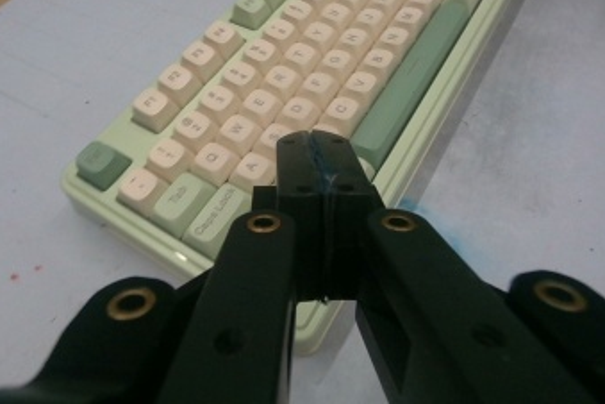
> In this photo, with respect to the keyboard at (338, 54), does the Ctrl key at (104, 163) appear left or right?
Left
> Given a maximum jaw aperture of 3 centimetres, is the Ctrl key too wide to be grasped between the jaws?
No
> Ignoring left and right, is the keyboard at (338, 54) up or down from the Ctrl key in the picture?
Up
